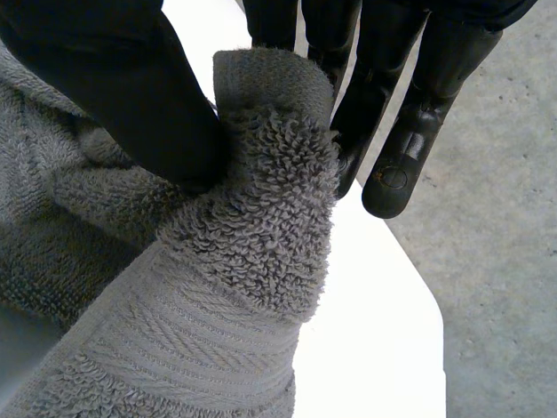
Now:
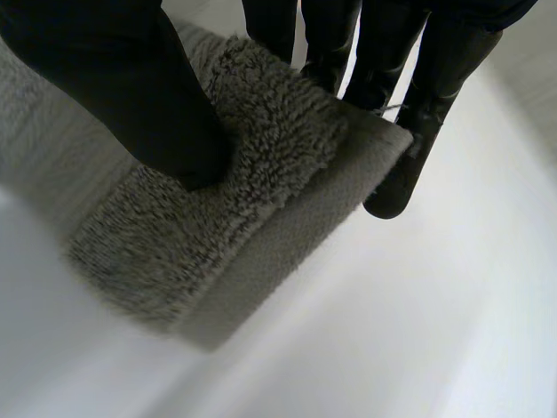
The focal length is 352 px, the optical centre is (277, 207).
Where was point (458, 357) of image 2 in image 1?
out of view
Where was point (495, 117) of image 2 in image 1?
[377, 226]
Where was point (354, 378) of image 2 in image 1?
out of view
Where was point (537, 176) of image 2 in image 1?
[412, 274]
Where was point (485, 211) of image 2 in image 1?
[377, 313]
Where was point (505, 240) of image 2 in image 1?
[394, 338]
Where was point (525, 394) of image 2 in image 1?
out of view
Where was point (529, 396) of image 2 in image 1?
out of view
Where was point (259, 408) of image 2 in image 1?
out of view
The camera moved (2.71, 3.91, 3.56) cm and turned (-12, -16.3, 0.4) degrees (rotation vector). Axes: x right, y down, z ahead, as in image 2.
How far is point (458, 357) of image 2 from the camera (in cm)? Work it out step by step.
Same point in image 1: out of view, so can't triangulate
Estimated depth ≈ 26.6 cm
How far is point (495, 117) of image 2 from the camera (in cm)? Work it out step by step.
Same point in image 1: (377, 226)
Lens distortion: small
With the camera's turn undone = (377, 226) rotated by (12, 16.3, -0.4) degrees = (501, 148)
Shift in y = 148 − 117 = 31 px
Pixels from centre = 148 − 207 = -59 px
Depth = (focal length × move down − pixels from centre × move ahead) / shift = (352 × 3.91 − (-59) × 3.56) / 31 = (1376.32 − (-210.04)) / 31 = 1586.36 / 31 = 51.2 cm
